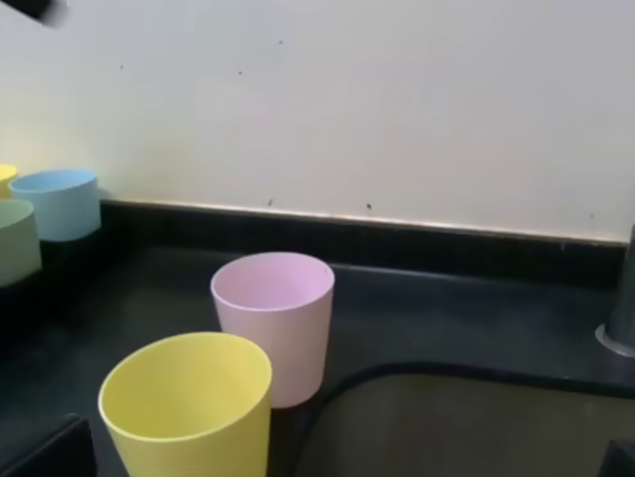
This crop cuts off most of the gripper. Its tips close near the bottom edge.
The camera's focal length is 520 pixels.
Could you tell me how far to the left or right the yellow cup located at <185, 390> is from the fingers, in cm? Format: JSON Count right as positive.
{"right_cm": -8.7}
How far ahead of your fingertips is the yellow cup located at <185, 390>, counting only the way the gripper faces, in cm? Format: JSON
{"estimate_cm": 14.1}
